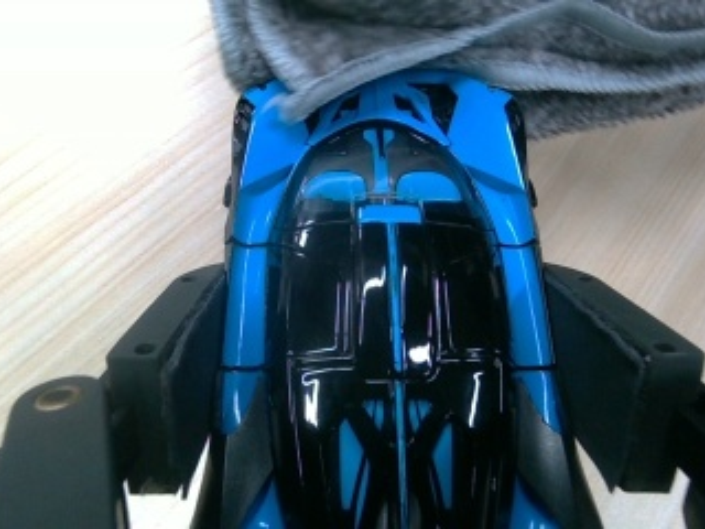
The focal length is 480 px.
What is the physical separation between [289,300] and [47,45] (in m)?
0.222

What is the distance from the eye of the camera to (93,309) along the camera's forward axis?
16.5cm

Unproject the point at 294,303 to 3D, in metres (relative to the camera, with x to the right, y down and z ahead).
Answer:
(-0.010, 0.007, 0.081)

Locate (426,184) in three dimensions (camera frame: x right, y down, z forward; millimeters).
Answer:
(14, -15, 91)

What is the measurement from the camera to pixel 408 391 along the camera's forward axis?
0.075 m

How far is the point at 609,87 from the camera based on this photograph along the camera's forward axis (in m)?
0.125

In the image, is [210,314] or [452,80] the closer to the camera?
[210,314]

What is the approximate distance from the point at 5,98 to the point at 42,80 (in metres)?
0.017

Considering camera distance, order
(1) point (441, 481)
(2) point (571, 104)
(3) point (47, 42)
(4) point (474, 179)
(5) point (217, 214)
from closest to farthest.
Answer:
(1) point (441, 481) < (4) point (474, 179) < (2) point (571, 104) < (5) point (217, 214) < (3) point (47, 42)

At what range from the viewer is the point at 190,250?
177mm

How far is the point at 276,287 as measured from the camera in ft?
0.279

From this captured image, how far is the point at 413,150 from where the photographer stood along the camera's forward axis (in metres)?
0.094

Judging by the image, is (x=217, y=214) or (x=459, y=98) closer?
(x=459, y=98)

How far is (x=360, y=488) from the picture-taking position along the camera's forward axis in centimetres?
7.0

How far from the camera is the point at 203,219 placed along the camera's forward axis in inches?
7.23

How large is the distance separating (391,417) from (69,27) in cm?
25.1

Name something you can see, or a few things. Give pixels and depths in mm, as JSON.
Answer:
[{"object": "glossy blue-and-black toy car", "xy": [386, 309], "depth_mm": 78}]
